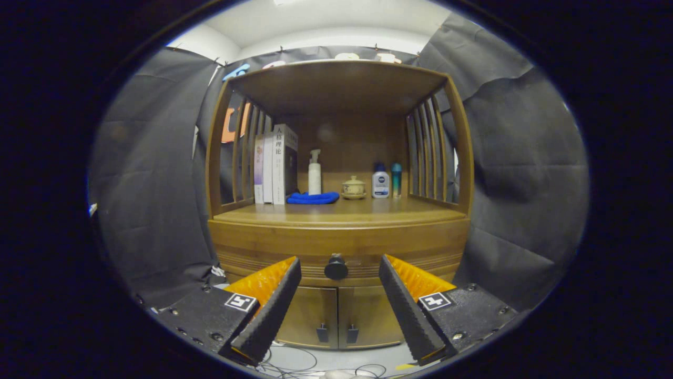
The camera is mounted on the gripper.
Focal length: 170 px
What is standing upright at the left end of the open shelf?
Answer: A few books are standing upright there.
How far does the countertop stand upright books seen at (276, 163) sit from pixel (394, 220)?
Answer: 354 mm
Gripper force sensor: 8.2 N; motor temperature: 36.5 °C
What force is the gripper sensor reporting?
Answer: The gripper force sensor is reporting 8.2 N.
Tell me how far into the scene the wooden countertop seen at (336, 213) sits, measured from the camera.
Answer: 354 mm
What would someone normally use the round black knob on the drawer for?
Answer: Pulling the drawer open
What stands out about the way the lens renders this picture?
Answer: Strong fisheye distortion with black edges
